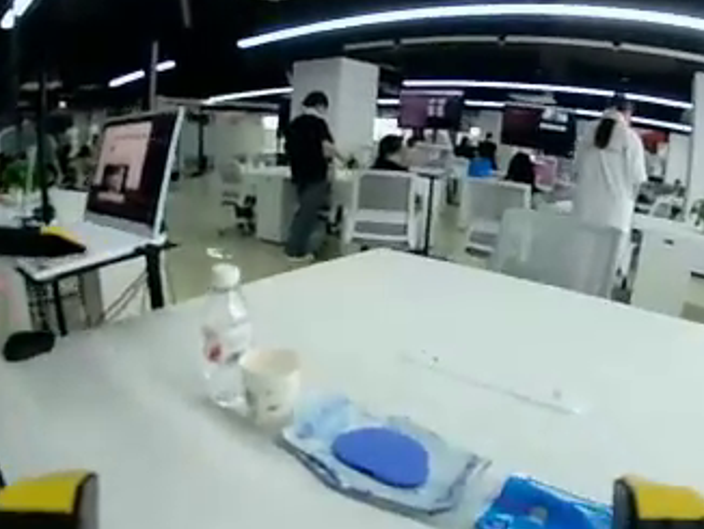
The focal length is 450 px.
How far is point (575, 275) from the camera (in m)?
1.36
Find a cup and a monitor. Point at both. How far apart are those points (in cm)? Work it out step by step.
Cup: at (268, 370), depth: about 50.3 cm
Monitor: at (139, 143), depth: about 81.1 cm
Difference in the image plane: about 50.4 cm
Depth difference = 81.1 - 50.3 = 30.8 cm
Total distance = sqrt(difference in the image plane^2 + depth difference^2) = sqrt(50.4^2 + 30.8^2) = 59.1 cm
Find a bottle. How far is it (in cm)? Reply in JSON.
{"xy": [225, 316], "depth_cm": 51.0}
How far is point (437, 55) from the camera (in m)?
5.70
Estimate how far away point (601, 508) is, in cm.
35.0
